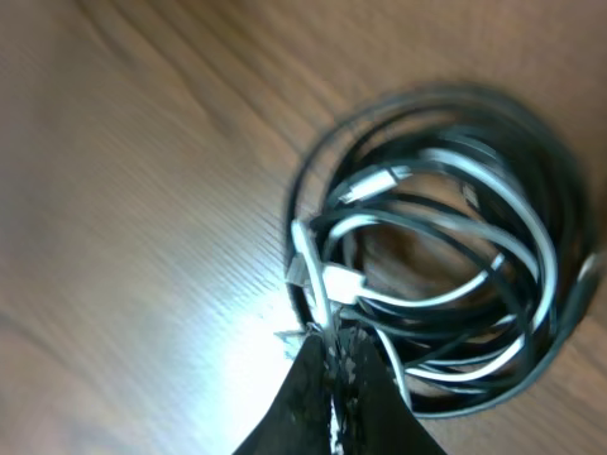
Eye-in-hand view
camera depth of the spot at pixel (249,374) (millimeters) = 226
range to the spot at pixel (380,200) (millimeters) = 176
deeper object, the spot at pixel (329,78) vs the spot at pixel (180,65) = spot at pixel (180,65)
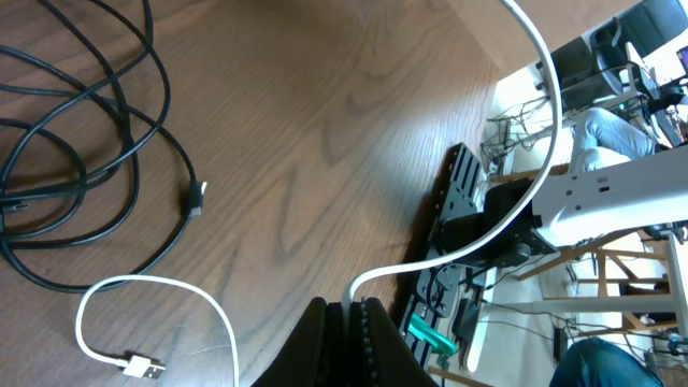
camera depth of the spot at pixel (113,22) (millimeters) = 323
range to the spot at pixel (513,20) (millimeters) = 761
deeper object, the spot at pixel (128,108) vs the spot at pixel (563,314) = spot at pixel (563,314)
